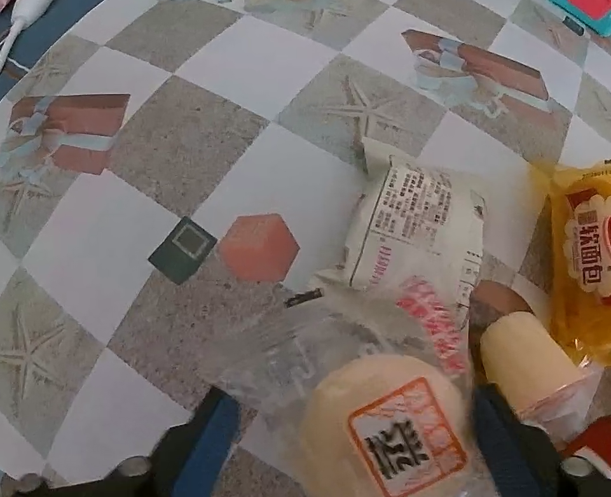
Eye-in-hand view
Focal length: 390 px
quick q: the surface at 123,100 under 7 cm from the cam? Format: JSON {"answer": false}
Are the camera and the surface at 217,242 separated by more than 20 cm? Format: JSON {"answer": false}
Is the surface at 536,454 at a shallower depth than the surface at 315,226? Format: JSON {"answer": true}
